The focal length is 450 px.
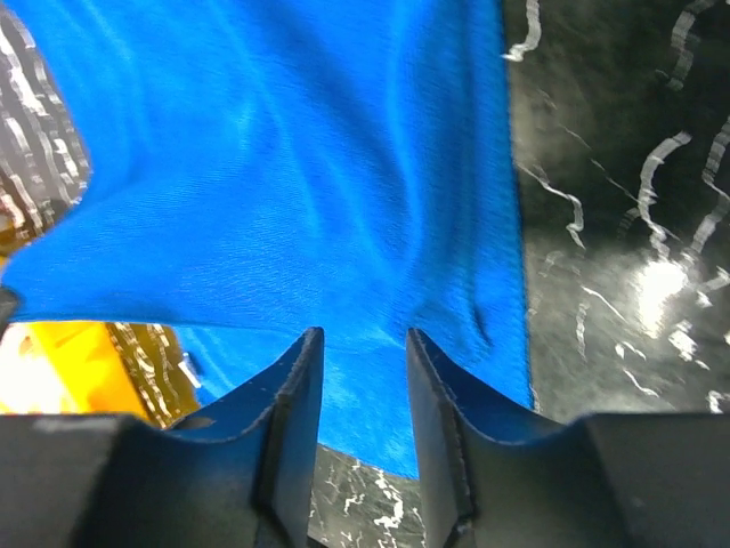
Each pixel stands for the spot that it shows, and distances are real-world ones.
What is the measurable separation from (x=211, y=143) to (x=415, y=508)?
252mm

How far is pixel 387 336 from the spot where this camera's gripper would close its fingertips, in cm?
6.2

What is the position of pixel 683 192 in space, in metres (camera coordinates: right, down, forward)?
(0.091, -0.025, 0.128)

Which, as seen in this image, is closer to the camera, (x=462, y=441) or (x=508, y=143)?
(x=462, y=441)

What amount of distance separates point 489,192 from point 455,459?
4.54 inches

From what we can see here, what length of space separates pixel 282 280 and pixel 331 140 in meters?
0.082

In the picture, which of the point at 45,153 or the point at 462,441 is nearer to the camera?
the point at 462,441

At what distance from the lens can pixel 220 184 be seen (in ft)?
0.761

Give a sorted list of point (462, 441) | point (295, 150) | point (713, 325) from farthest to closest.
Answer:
point (295, 150)
point (713, 325)
point (462, 441)

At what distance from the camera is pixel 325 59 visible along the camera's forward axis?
0.168 metres

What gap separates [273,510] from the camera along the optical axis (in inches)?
2.64

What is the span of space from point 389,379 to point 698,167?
0.538 feet

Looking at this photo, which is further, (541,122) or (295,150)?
(295,150)

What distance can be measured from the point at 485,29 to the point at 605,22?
0.110 feet

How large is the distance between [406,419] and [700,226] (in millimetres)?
167

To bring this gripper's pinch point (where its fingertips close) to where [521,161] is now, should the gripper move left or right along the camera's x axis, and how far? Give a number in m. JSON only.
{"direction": "right", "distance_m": 0.053}

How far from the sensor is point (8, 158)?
0.401m

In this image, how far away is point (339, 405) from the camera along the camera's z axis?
27.5 cm

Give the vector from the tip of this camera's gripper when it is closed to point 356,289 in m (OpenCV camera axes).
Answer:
(-0.004, -0.014, 0.065)

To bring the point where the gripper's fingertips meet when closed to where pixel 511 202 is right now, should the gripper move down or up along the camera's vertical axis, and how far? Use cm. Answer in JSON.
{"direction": "up", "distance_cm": 4.6}

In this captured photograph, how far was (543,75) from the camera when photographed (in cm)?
13.5

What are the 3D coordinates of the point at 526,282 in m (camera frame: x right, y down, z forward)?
(0.060, 0.001, 0.170)

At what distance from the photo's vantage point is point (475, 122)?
15.0cm

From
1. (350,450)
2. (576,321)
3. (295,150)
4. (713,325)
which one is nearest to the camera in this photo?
(713,325)

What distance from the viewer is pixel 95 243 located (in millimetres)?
258

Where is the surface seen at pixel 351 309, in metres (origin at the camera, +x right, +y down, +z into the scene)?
(-0.009, 0.015, 0.218)

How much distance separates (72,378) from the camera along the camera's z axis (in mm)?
431
